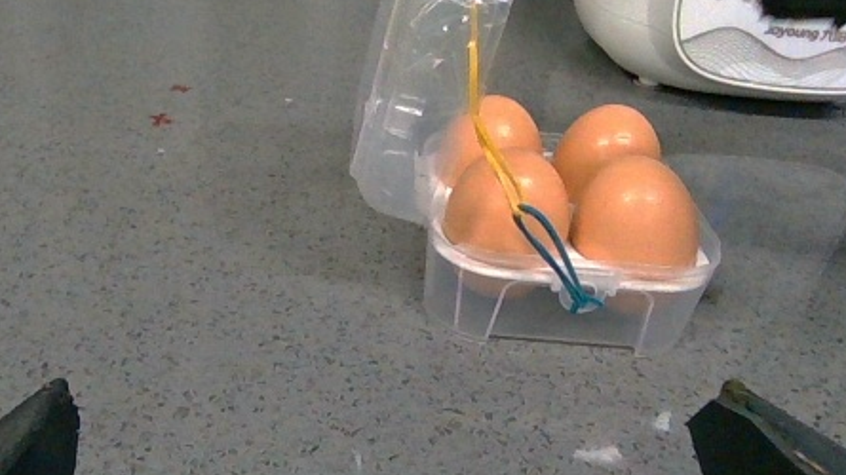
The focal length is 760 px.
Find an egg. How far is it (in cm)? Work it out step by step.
Pixel: (634, 217)
Edges: (575, 211), (696, 211)
Size in the image = 696 − 575 = 121 px
True size ≈ 3.9 cm
Distance = focal length × true size / size in the image = 760 × 3.9 / 121 = 24.5 cm
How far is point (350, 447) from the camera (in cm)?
22.3
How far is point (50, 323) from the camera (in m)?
0.264
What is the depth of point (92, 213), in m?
0.329
